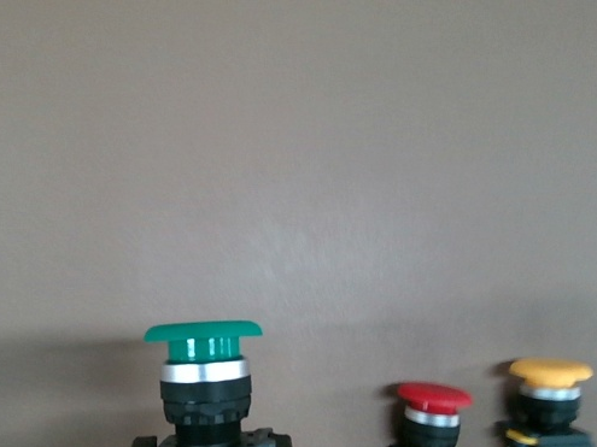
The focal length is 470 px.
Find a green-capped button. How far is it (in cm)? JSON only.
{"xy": [203, 342], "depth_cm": 14.5}
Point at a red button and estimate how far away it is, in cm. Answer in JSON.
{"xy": [433, 398], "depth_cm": 24.8}
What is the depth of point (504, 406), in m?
0.279
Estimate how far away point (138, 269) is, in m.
0.259
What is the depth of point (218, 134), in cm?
26.5
